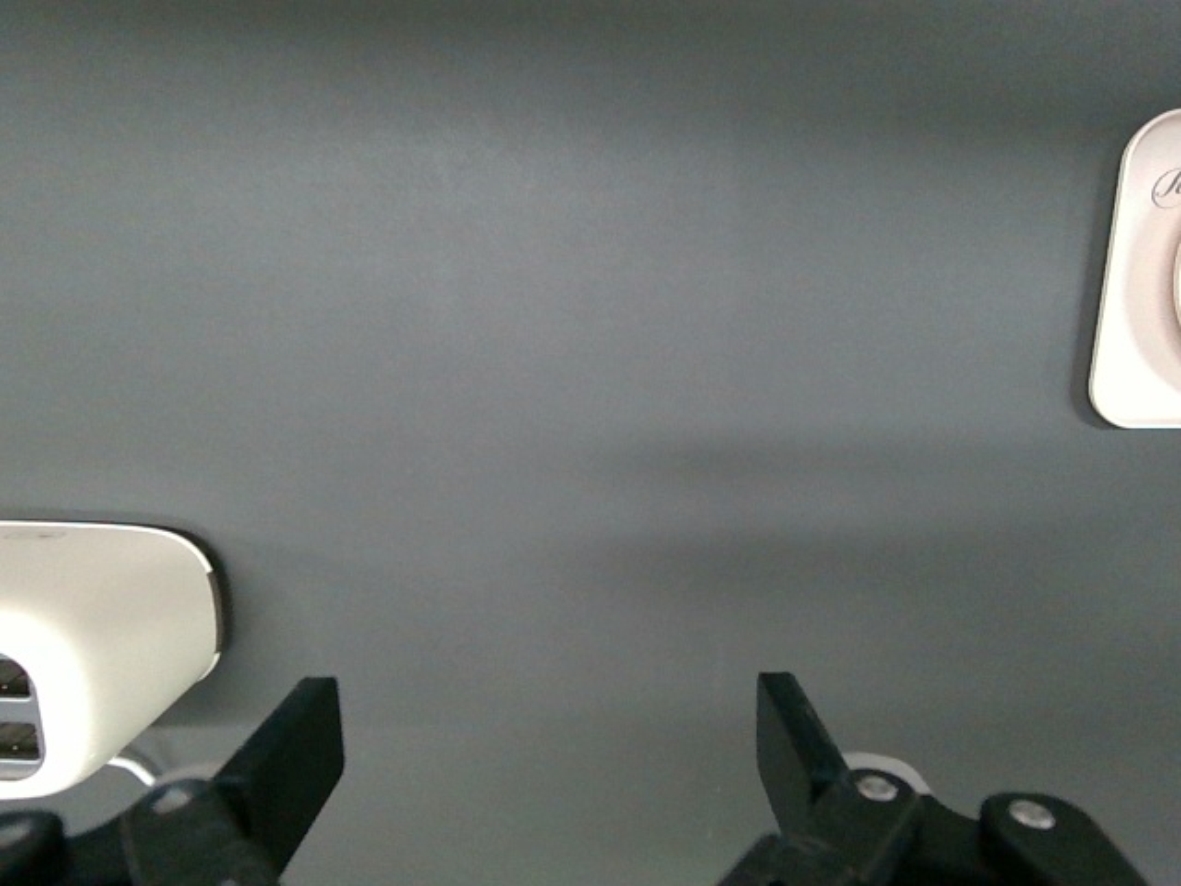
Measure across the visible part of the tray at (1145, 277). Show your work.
Actual span ≈ 20.7 cm
Edge pixels: (1134, 137), (1134, 427)
Apparent span = 427 − 137 = 290 px
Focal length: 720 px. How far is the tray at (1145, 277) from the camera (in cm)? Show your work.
Distance from the camera = focal length × actual span / apparent span = 720 × 20.7 / 290 = 51.4 cm
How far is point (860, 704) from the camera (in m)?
0.590
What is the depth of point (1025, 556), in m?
0.562
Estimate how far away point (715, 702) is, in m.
0.593
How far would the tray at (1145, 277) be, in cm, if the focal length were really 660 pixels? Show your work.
Distance from the camera = focal length × actual span / apparent span = 660 × 20.7 / 290 = 47.1 cm
